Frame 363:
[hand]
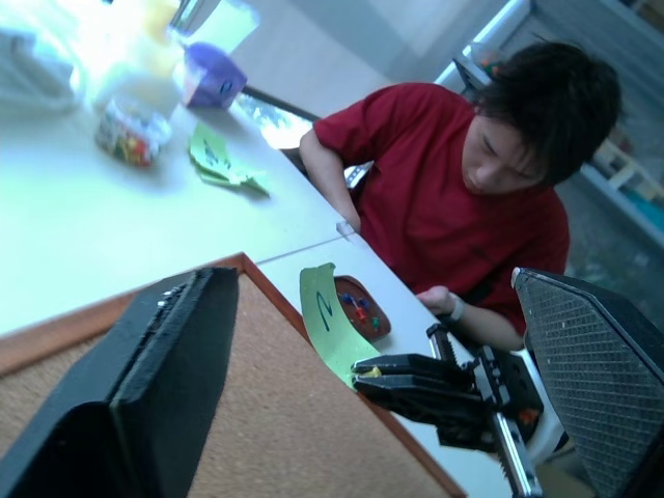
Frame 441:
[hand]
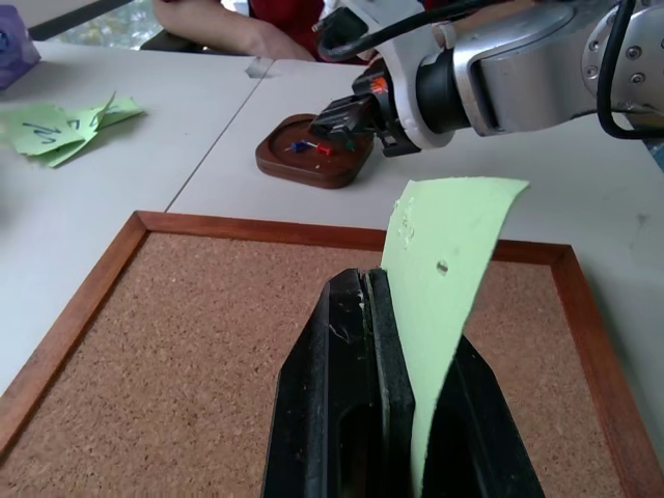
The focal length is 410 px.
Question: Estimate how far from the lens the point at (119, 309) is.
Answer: about 24 cm

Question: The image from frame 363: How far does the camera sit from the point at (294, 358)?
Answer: about 33 cm

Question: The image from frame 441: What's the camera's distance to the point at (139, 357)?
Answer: about 21 cm

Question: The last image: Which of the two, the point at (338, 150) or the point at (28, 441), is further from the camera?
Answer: the point at (338, 150)

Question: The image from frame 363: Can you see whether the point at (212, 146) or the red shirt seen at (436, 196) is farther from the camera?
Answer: the red shirt seen at (436, 196)

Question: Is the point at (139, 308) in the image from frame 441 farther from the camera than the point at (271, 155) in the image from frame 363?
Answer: no

